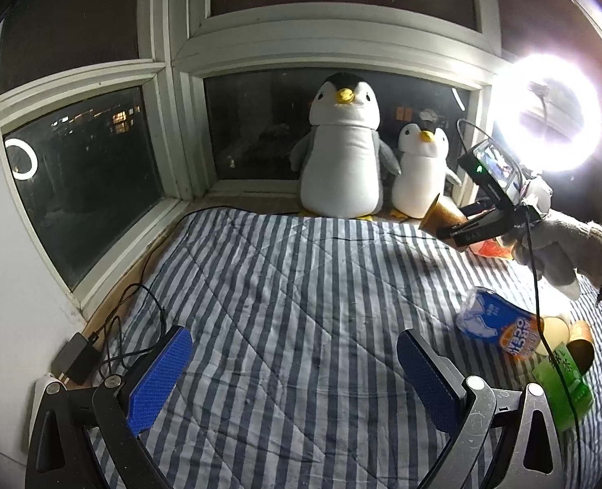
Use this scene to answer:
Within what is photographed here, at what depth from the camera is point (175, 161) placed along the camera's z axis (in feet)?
1.816

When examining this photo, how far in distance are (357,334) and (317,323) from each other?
0.053m

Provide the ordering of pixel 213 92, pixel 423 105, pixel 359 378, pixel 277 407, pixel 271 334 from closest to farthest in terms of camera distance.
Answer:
1. pixel 277 407
2. pixel 359 378
3. pixel 271 334
4. pixel 423 105
5. pixel 213 92

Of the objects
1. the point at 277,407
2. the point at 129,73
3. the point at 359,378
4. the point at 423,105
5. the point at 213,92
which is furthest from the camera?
the point at 213,92

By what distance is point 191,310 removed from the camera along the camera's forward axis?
0.322 metres

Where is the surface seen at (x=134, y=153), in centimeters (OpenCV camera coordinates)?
(-38.2, -21.6, 45.8)

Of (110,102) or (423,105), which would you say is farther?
(423,105)

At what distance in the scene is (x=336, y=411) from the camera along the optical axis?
0.704 ft

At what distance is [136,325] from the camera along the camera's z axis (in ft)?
0.963

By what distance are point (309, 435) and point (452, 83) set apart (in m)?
0.674

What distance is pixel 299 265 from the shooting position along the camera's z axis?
1.295 feet

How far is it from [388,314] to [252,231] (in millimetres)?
282

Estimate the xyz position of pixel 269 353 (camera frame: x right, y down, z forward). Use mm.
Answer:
(-37, 128, 273)

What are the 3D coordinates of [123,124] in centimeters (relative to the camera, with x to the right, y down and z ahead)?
(-38.3, -26.8, 39.7)

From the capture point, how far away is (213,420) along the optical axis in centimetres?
20.3

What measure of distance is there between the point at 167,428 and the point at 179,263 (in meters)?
0.276

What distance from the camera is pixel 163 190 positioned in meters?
0.588

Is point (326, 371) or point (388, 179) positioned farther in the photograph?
point (388, 179)

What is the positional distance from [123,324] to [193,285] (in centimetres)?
13.2

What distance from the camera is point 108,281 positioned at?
36.5cm

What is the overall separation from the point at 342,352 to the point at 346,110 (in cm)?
38.5

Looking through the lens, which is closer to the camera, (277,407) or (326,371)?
(277,407)

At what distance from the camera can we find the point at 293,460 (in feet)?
0.564
